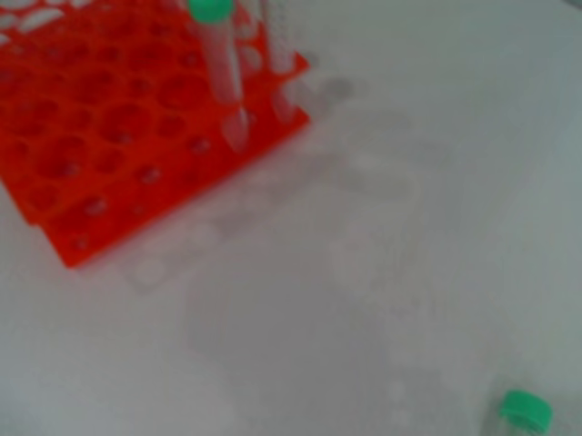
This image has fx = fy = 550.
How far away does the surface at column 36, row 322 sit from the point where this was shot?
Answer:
26.4 cm
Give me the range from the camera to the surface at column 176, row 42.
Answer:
30.9 cm
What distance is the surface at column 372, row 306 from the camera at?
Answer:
26.4 cm
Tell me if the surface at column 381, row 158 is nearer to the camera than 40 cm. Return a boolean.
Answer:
true
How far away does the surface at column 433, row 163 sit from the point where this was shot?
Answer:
30.9 cm
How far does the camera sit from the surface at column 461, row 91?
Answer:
33.8 cm
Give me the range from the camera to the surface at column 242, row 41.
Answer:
29.7 cm
